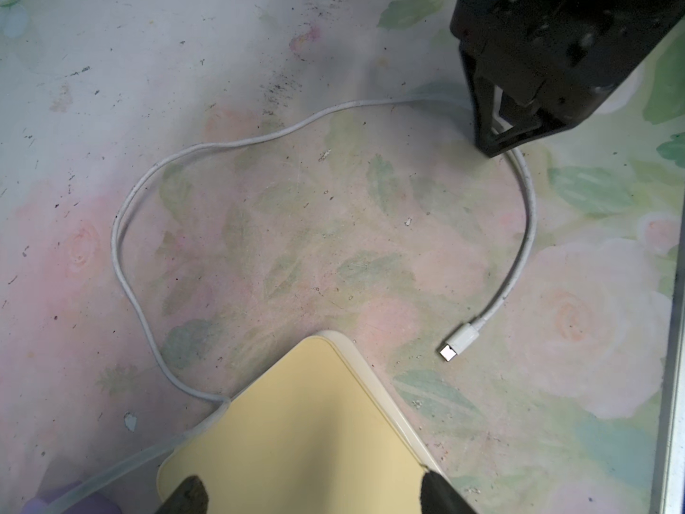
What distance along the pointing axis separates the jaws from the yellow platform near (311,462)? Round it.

around 5 centimetres

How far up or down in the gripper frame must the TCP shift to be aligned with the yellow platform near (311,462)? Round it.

6 centimetres down

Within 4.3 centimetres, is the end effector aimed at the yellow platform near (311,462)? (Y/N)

N

